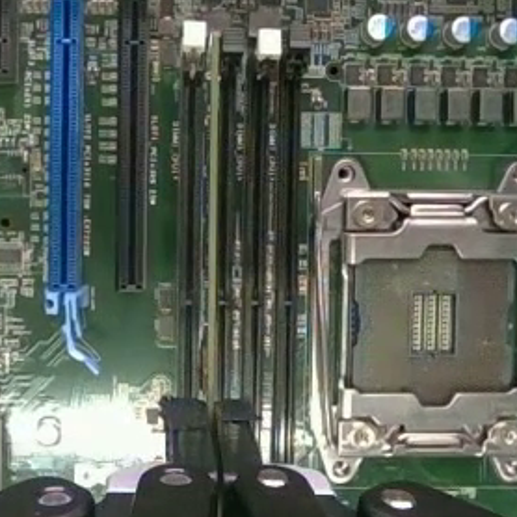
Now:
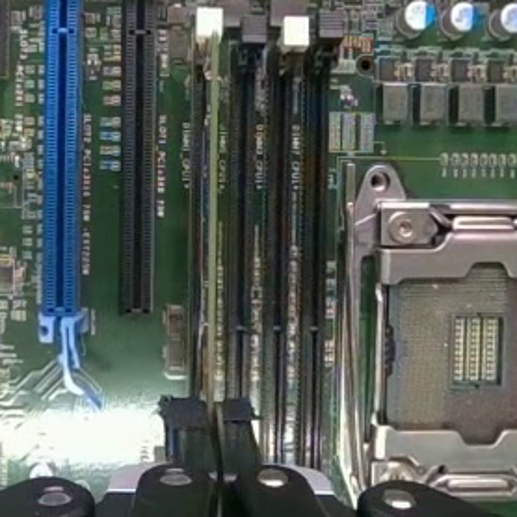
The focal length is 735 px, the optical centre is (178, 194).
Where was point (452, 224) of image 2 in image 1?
[410, 211]
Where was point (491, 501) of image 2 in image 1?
[445, 456]
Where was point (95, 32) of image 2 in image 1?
[95, 42]
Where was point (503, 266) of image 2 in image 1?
[454, 249]
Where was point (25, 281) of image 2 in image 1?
[32, 262]
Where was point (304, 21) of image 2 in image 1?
[276, 33]
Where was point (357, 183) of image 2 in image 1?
[326, 175]
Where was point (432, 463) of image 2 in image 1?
[393, 423]
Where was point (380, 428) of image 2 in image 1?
[346, 392]
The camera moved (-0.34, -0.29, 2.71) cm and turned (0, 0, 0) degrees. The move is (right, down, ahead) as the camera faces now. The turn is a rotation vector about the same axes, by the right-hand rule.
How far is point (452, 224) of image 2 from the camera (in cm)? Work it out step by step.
Same point in image 1: (410, 211)
Lens distortion: small
Without the rotation = (410, 211) rotated by (0, 0, 0) degrees = (410, 211)
Parallax in x = 410 - 452 = -42 px
Pixels from centre = 410 - 178 = 232 px
Depth = (focal length · move right - pixels from centre · move ahead) / parallax = (735 · (-0.34) - 232 · 2.71) / (-42) = (-249.9 - 628.72) / (-42) = -878.62 / (-42) = 20.9 cm
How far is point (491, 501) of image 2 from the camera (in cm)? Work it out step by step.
Same point in image 1: (445, 456)
Lens distortion: small
Without the rotation = (445, 456) rotated by (0, 0, 0) degrees = (445, 456)
Parallax in x = 445 - 491 = -46 px
Pixels from centre = 445 - 178 = 267 px
Depth = (focal length · move right - pixels from centre · move ahead) / parallax = (735 · (-0.34) - 267 · 2.71) / (-46) = (-249.9 - 723.57) / (-46) = -973.47 / (-46) = 21.2 cm
